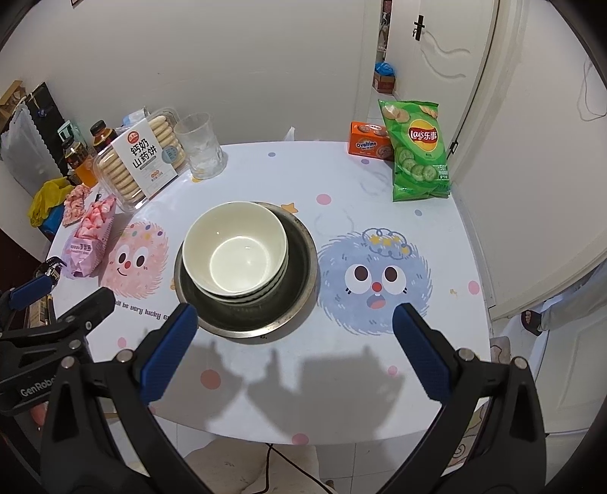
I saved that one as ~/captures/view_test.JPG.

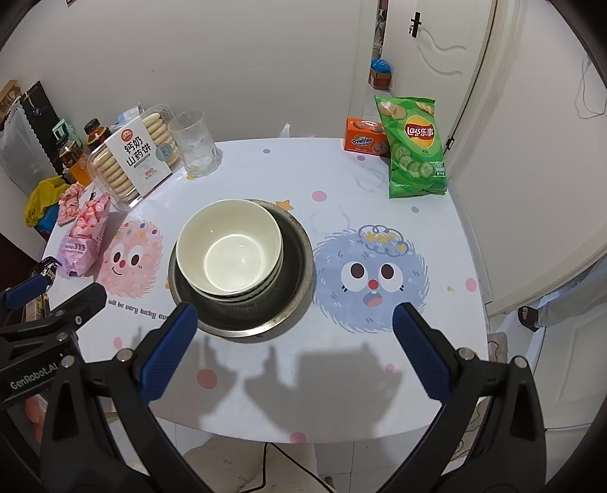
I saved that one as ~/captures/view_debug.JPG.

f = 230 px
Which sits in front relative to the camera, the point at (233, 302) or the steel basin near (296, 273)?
That's the point at (233, 302).
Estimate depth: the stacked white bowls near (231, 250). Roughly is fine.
11 inches from the camera.
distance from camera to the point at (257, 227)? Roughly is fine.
Looks like 11 inches.
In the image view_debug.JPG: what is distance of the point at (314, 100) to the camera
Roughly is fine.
The point at (314, 100) sits about 36 inches away.
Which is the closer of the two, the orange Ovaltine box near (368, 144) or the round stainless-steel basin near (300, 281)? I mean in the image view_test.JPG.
The round stainless-steel basin.
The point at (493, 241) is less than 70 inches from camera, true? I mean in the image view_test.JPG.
yes
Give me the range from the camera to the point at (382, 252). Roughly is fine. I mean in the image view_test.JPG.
Roughly 13 inches.
